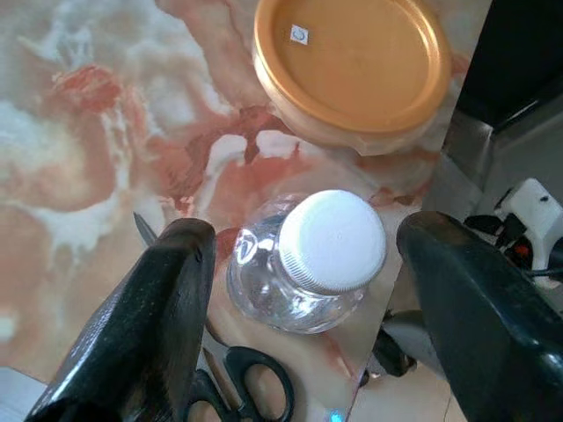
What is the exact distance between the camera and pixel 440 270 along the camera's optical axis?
80 millimetres

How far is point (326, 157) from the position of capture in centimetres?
26.9

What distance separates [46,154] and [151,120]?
0.07 metres

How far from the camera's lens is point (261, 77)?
0.709ft

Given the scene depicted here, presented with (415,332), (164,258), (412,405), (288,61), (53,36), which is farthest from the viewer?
(412,405)

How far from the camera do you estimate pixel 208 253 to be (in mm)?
94

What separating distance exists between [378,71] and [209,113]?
0.398ft

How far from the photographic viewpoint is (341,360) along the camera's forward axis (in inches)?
9.02

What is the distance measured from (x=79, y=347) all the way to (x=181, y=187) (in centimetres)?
19.2

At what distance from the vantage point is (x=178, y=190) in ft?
0.79

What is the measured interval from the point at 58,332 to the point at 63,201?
80 millimetres

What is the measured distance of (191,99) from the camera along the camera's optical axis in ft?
0.86

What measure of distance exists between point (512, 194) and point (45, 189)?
0.41 metres

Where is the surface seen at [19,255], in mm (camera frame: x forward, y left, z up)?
(214, 158, -28)

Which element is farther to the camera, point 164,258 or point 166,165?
point 166,165

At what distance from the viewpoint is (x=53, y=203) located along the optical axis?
8.87 inches

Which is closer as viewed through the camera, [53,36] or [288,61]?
[288,61]

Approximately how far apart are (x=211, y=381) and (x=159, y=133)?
166 mm

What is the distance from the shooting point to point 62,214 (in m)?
0.22

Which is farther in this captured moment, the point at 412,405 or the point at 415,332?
the point at 412,405

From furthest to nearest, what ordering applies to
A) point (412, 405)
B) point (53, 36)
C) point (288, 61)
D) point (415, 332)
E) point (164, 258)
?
point (412, 405) → point (415, 332) → point (53, 36) → point (288, 61) → point (164, 258)

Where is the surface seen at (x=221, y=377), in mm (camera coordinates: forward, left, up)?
(211, 36, -100)

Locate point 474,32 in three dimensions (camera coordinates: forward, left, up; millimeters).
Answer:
(336, -182, 167)
